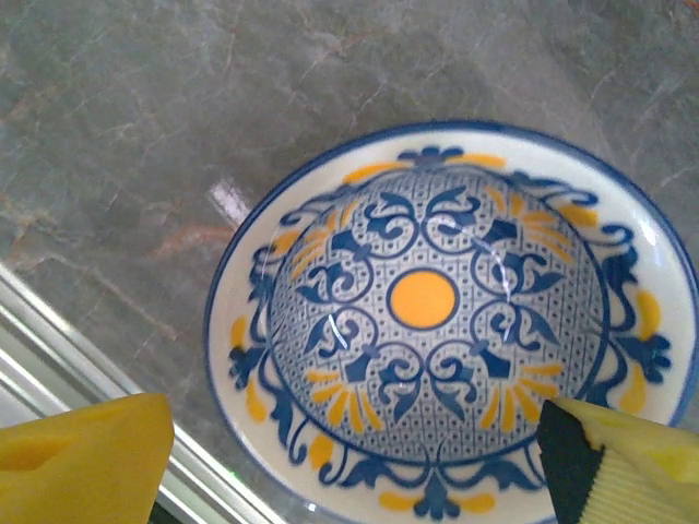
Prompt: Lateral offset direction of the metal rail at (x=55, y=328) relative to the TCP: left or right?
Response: left

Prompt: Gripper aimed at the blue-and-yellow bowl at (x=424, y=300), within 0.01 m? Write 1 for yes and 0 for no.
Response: 0

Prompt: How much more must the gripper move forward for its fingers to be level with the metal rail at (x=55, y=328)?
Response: 0.083 m

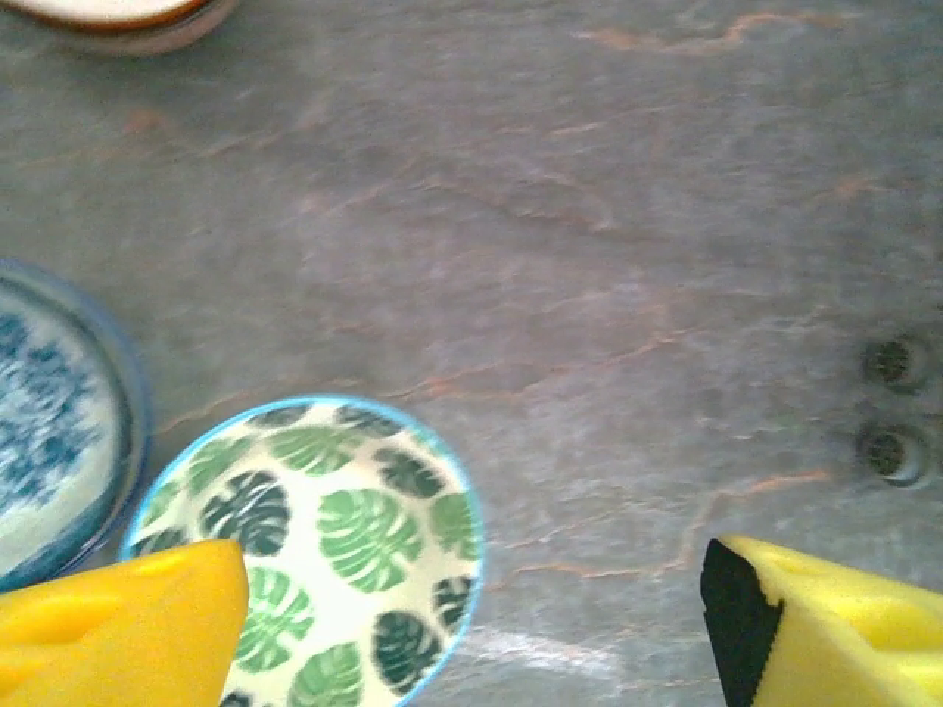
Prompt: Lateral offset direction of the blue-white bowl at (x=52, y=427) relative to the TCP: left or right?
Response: left

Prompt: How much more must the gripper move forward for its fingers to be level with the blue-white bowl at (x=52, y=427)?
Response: 0.123 m

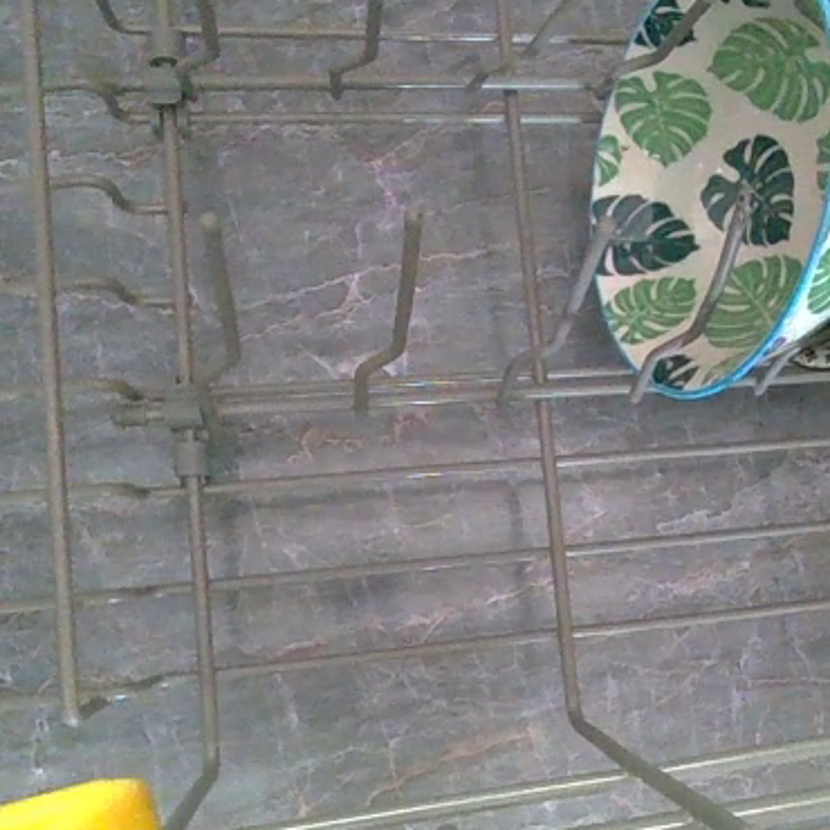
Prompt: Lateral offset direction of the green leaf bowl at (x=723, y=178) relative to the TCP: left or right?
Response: right

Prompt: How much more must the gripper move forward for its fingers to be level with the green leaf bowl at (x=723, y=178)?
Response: 0.246 m

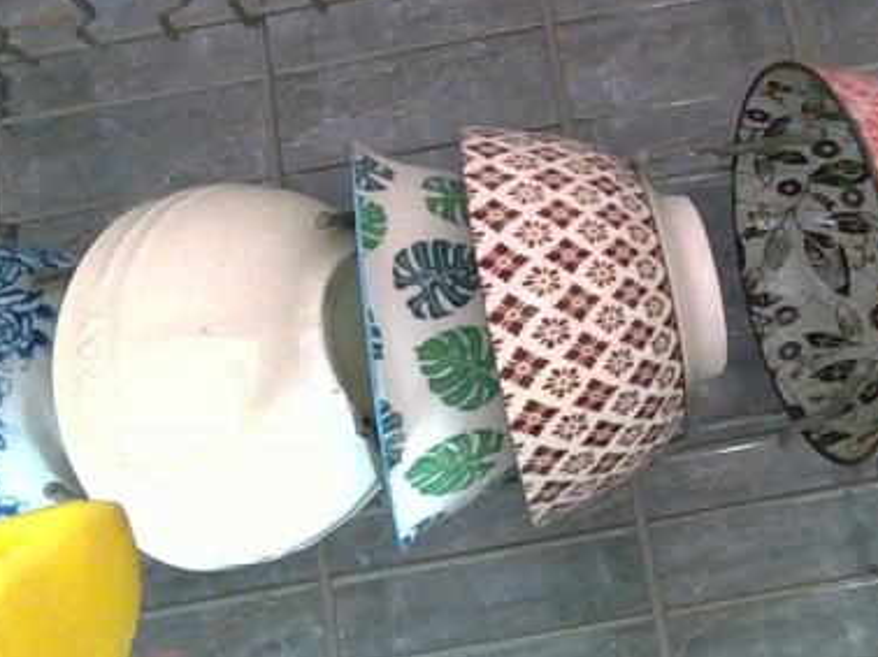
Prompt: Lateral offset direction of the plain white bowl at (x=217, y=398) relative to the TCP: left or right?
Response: left

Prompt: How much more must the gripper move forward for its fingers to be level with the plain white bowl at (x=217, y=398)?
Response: 0.115 m

